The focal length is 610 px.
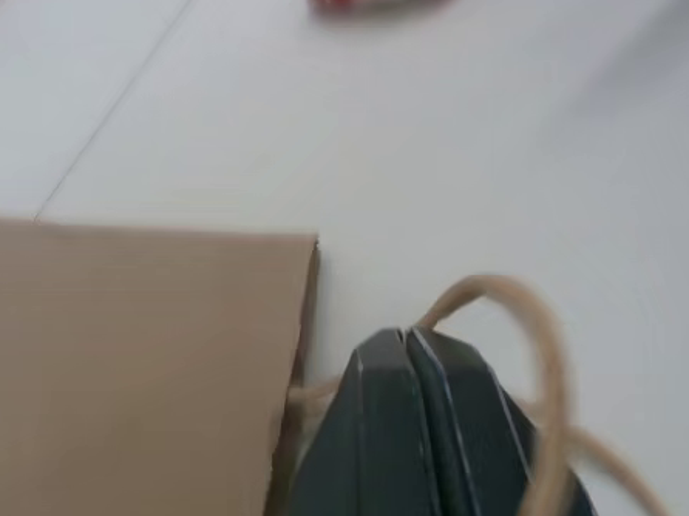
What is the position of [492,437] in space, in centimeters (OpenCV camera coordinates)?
(1.5, 1.9, 6.3)

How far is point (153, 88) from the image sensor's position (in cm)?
30.9

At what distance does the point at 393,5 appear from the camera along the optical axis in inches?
11.28

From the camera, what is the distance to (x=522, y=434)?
0.07 metres

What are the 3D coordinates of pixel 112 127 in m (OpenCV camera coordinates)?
(-0.114, -0.063, 0.299)

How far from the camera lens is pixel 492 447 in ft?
0.20

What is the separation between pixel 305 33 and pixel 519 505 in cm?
27.4

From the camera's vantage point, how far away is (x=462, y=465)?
0.06m

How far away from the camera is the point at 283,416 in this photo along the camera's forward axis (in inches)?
5.80

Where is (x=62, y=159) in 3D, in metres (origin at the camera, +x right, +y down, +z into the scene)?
(-0.135, -0.047, 0.291)

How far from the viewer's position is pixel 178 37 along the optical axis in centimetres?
33.0

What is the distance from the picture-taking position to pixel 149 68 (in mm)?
321

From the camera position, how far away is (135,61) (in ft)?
1.08
